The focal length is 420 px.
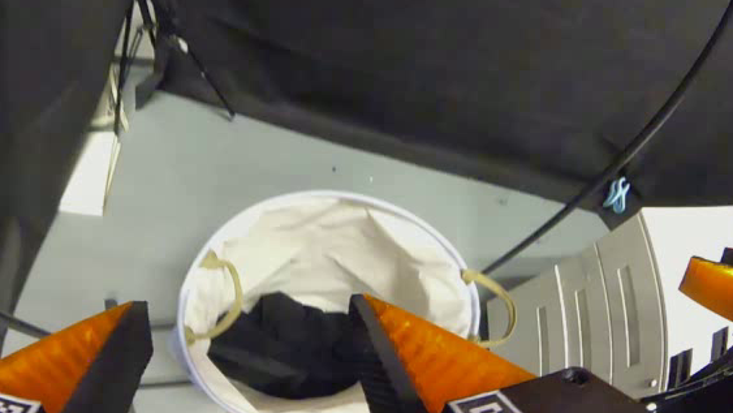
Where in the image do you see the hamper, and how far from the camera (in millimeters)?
[414,229], 616 millimeters

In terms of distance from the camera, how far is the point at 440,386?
112mm

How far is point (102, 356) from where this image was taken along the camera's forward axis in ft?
0.35

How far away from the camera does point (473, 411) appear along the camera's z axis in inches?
3.54

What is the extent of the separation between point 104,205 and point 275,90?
64.4 centimetres

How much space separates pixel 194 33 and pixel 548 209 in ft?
4.54

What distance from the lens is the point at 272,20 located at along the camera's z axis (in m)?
0.95

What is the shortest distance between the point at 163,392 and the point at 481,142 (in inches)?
45.85

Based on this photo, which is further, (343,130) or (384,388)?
(343,130)

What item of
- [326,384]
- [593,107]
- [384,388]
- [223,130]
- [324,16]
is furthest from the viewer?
[223,130]

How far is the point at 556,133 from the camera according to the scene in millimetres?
1178

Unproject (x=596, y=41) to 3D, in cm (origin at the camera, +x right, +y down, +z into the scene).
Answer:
(62.1, -41.2, 86.5)

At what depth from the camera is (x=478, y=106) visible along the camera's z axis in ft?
3.71

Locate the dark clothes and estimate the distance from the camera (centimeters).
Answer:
(288, 344), 82.2 centimeters

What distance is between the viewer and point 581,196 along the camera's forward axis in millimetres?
693

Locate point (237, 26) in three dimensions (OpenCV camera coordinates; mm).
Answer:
(-329, -542, 971)

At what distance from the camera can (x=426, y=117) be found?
3.951 ft

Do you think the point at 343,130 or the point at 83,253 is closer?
the point at 83,253

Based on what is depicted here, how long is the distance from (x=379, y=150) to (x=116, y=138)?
0.84 metres
